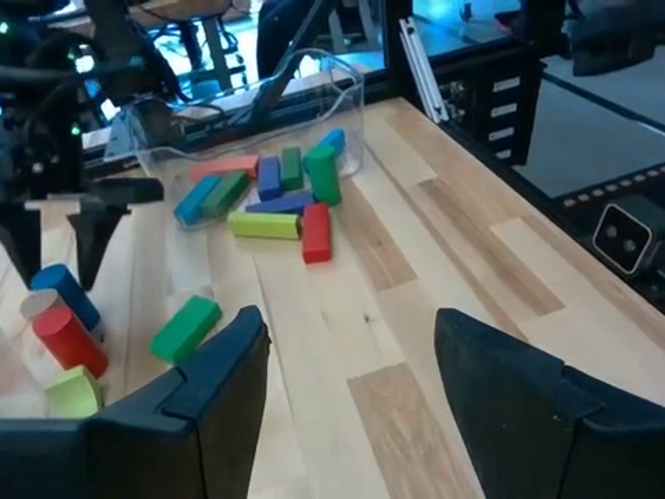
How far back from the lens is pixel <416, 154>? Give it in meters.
0.547 m
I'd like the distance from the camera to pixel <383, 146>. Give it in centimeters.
57.4 cm
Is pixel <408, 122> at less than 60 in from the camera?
yes
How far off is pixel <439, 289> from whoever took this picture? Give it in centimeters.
37.7 cm
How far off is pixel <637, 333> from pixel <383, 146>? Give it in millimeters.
350 mm
